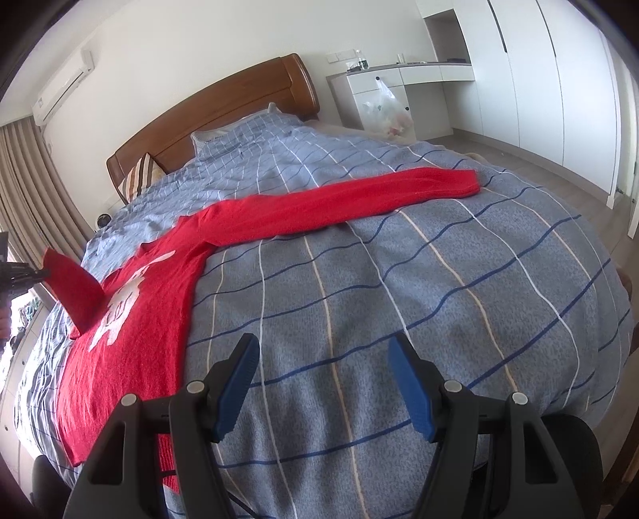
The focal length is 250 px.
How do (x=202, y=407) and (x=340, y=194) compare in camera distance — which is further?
(x=340, y=194)

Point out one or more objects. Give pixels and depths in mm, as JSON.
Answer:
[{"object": "white desk", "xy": [403, 78], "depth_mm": 1241}, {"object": "blue checked duvet", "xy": [439, 288], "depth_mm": 139}, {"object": "striped pillow", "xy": [138, 178], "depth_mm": 1412}, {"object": "white rabbit motif", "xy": [120, 304], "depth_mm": 291}, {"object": "wooden headboard", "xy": [224, 108], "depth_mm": 1403}]

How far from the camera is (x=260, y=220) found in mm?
295

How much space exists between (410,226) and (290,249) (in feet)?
0.376

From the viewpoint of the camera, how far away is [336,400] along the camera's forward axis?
0.126 m

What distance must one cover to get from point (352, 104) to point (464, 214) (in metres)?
1.655

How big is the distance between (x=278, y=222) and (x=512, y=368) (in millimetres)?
259

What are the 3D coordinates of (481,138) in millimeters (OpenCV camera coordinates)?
(1439, -1230, 1629)

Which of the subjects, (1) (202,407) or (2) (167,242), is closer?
(1) (202,407)

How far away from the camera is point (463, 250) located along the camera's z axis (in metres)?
0.149

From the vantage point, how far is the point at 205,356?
0.553 ft

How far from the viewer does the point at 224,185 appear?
0.584 metres

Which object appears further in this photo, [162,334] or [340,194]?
[340,194]

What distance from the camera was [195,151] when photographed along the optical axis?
4.575 feet

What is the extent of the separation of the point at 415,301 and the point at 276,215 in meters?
0.202

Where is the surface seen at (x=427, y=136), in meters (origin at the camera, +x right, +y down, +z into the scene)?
(1.023, -1.350, 1.971)

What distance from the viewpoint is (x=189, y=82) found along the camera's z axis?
1.265 m

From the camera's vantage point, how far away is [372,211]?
225mm
